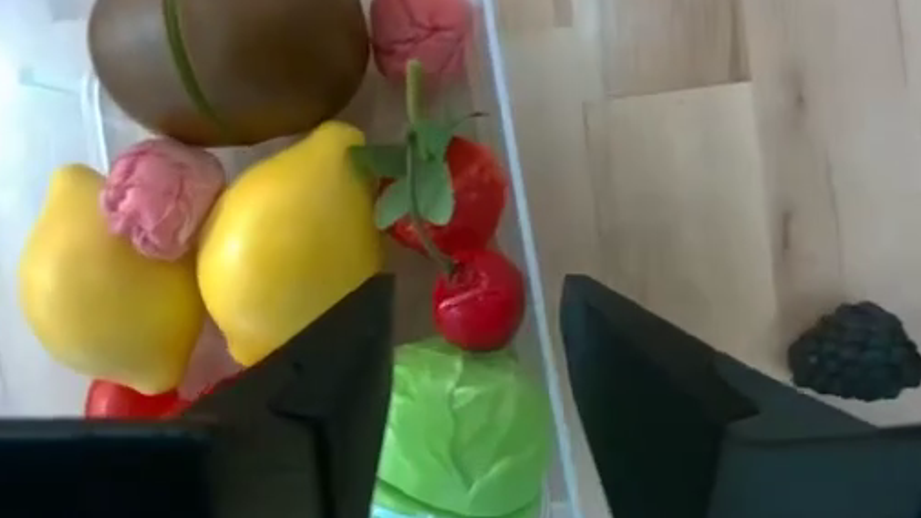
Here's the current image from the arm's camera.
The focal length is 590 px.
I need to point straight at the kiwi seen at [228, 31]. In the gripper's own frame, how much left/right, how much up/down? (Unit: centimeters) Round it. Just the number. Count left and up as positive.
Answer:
5, 5
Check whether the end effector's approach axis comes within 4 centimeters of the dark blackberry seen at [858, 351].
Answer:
No
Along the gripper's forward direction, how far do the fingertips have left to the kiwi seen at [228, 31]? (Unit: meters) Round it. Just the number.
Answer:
0.03
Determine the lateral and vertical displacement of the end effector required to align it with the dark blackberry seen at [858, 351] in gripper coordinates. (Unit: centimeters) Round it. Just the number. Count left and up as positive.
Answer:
-9, -2
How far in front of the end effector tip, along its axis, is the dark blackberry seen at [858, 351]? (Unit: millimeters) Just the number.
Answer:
17
